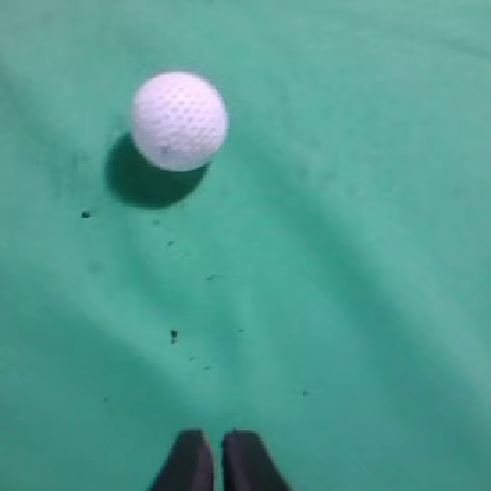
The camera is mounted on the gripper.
**How wide is the ball where the fingers would close on it? I need it in inches. Answer in JSON.**
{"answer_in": 1.5}

**Say the depth of the ball. I need it in inches. Answer in JSON.**
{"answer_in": 10.5}

